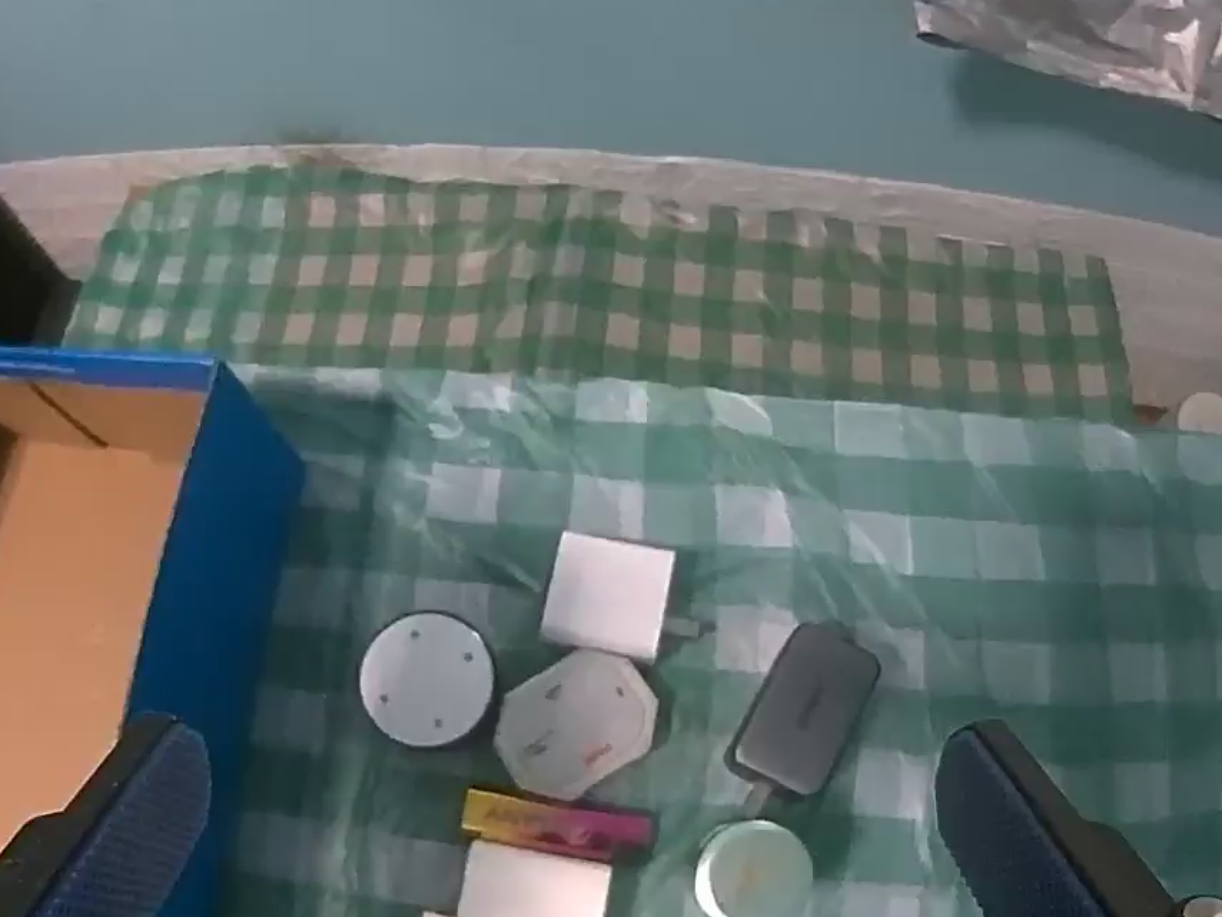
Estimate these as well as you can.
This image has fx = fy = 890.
**If this photo were rotated a full 360 degrees, would the round grey puck seen at (424,678) end up to the right or left of the white square block seen at (610,598)?**
left

**Which side of the round grey puck seen at (424,678), right or left in the camera view, faces away from the black charger seen at (804,708)?**
left

**To nest the black charger seen at (804,708) onto the white square block seen at (610,598), which horizontal direction must the black charger seen at (804,708) move as the camera sees it: left or right?**
left

